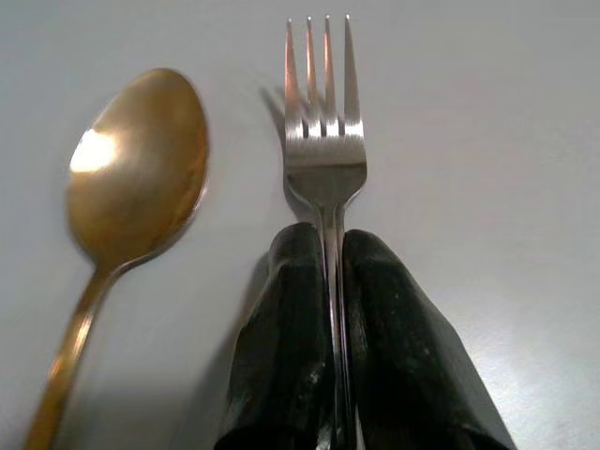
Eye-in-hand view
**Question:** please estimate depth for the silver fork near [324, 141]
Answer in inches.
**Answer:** 4.6 in or so.

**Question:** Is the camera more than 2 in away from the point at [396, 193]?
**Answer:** Yes.

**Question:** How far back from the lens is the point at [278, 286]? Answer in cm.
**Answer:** That's 7.1 cm.

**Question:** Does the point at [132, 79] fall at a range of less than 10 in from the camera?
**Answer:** Yes.

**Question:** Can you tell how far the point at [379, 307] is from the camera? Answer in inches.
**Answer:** About 2.6 in.

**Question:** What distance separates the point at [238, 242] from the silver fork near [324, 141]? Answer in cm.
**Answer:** Approximately 4.1 cm.

